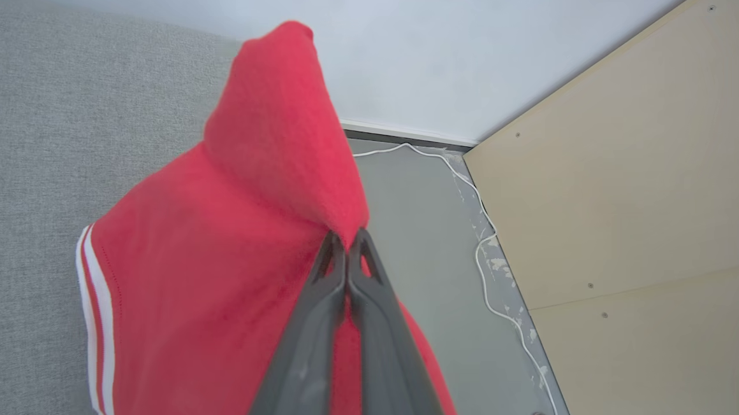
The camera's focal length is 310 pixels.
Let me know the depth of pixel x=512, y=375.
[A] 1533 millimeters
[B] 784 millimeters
[B]
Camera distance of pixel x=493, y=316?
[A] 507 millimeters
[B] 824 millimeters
[B]
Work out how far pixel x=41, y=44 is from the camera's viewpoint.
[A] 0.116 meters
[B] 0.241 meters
[B]
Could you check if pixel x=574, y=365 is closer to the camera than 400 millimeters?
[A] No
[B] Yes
[A]
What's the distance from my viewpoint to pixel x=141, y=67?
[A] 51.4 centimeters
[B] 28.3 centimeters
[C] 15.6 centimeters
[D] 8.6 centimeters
[B]
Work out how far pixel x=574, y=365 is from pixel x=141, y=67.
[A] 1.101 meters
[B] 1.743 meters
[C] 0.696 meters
[A]
